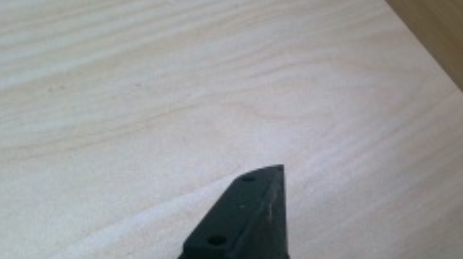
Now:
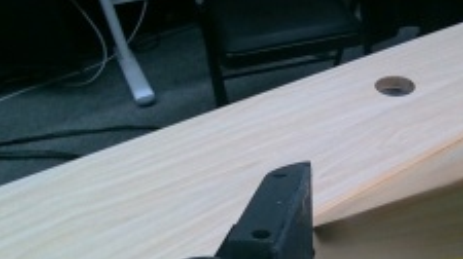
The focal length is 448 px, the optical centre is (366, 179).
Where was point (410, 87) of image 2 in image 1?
out of view
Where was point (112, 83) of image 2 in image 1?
out of view
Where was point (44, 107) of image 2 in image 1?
out of view
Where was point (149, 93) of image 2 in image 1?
out of view
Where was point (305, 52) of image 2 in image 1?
out of view
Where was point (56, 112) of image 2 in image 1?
out of view
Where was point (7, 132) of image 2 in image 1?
out of view
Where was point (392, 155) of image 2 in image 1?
out of view
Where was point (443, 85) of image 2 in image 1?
out of view
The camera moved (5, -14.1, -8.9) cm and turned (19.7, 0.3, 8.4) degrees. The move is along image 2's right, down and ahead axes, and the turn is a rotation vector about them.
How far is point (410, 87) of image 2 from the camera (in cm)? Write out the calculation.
Same point in image 1: out of view, so can't triangulate
Estimated depth ~ 55.7 cm
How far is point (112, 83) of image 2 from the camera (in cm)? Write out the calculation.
Same point in image 1: out of view, so can't triangulate
Estimated depth ~ 180.6 cm
